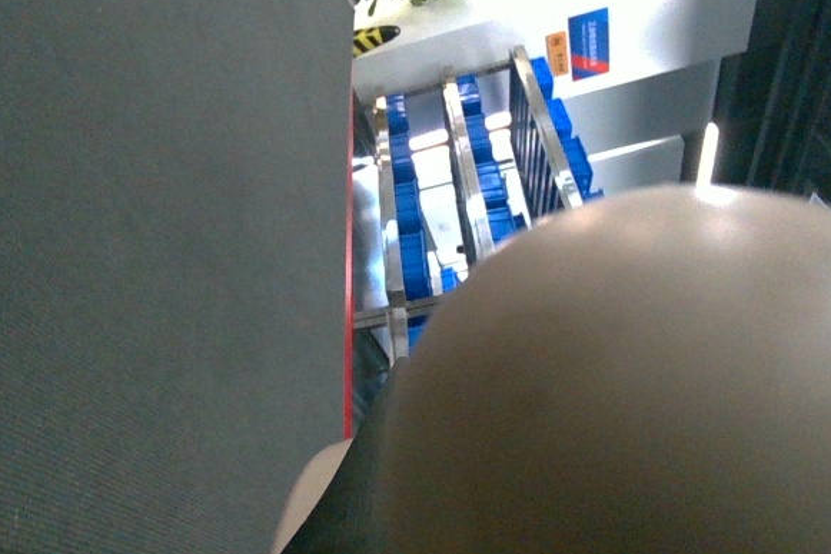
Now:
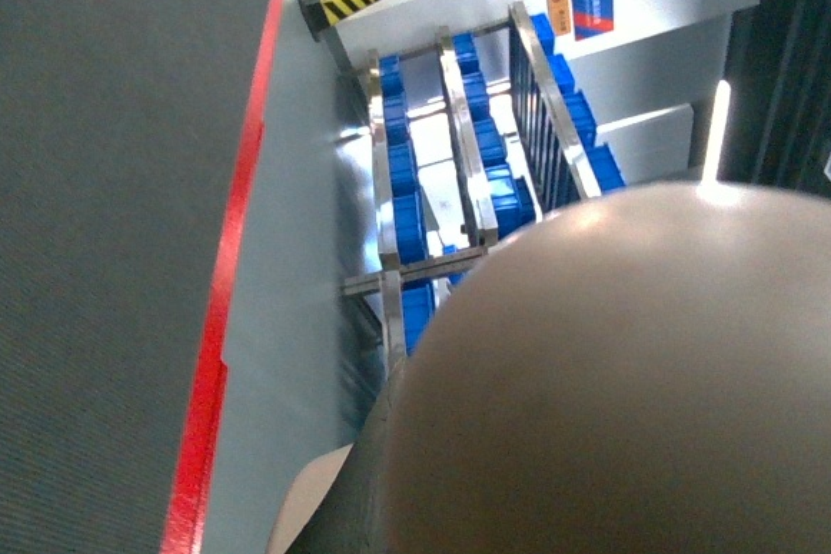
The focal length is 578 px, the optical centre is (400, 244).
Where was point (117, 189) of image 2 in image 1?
[308, 417]
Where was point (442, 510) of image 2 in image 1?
on the gripper
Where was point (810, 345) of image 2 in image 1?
on the gripper
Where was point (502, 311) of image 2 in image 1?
on the gripper
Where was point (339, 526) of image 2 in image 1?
on the gripper
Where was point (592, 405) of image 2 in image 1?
on the gripper
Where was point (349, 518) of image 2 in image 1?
on the gripper
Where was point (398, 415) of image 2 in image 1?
on the gripper
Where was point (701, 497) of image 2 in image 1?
on the gripper
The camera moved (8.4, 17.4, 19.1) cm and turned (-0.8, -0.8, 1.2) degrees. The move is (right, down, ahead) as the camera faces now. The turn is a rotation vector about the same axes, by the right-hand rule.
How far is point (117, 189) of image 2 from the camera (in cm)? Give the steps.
In image 1: (308, 417)
Lens distortion: small
Without the rotation = (308, 417) rotated by (0.8, 0.8, -1.2) degrees = (320, 410)
Disparity in y = 410 - 189 = 221 px
Pixels from centre = 410 - 244 = 166 px
Depth = (focal length · move down - pixels from centre · move ahead) / disparity = (578 · 17.4 - 166 · 19.1) / 221 = (10057.2 - 3170.6) / 221 = 6886.6 / 221 = 31.2 cm
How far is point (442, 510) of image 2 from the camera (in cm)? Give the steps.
In image 1: it moves with the camera, so can't triangulate
Estimated depth ≈ 6.8 cm
